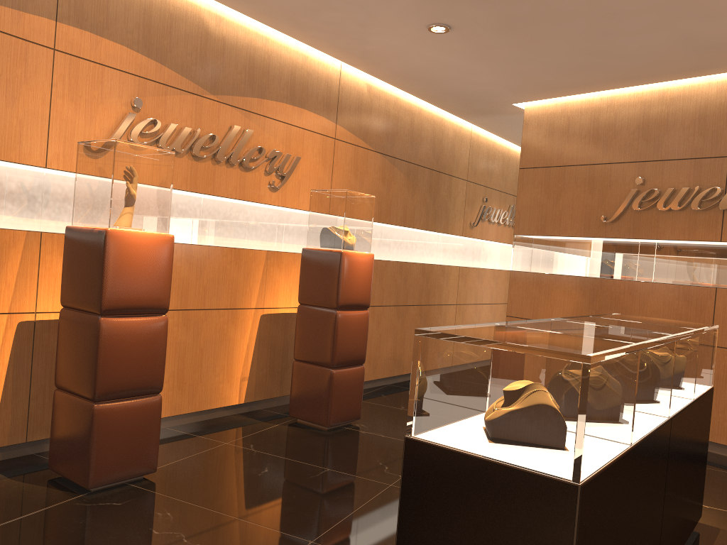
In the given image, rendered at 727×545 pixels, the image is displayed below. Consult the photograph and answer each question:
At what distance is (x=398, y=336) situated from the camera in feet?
24.2

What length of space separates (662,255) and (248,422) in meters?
4.06

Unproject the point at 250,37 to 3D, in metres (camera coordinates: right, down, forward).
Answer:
(-0.93, -1.95, 5.23)

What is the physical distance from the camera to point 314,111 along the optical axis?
591 cm

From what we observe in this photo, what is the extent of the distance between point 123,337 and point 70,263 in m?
0.55

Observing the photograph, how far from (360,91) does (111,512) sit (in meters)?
4.60

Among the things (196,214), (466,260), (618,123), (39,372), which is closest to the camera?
(39,372)

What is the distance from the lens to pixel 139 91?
4.45 metres

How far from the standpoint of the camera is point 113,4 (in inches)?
167

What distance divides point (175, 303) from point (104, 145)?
5.23ft

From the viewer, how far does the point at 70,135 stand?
13.4ft

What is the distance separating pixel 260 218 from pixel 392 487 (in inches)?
102

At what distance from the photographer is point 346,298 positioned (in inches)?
205

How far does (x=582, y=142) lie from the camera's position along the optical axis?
6.52 meters

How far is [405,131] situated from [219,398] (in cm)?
367

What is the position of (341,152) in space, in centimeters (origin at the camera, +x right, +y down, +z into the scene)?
(-22, -120, 627)

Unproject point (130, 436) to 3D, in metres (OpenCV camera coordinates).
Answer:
(-1.36, 0.96, 3.67)

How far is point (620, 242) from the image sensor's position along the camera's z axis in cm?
618

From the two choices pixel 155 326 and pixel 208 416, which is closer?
pixel 155 326

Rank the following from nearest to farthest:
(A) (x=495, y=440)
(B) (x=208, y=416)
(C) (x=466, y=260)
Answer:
(A) (x=495, y=440)
(B) (x=208, y=416)
(C) (x=466, y=260)

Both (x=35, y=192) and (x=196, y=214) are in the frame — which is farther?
(x=196, y=214)

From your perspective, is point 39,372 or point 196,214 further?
point 196,214

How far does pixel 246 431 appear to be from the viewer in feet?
16.5
